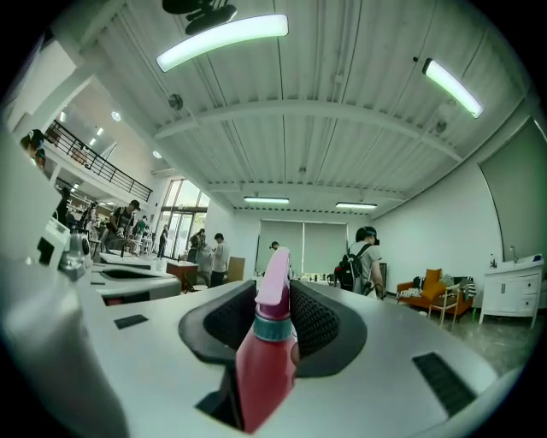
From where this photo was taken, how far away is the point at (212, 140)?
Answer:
1.96 m
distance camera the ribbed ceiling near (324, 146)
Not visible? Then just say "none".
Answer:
1.94 m
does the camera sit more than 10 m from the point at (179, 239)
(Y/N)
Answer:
N
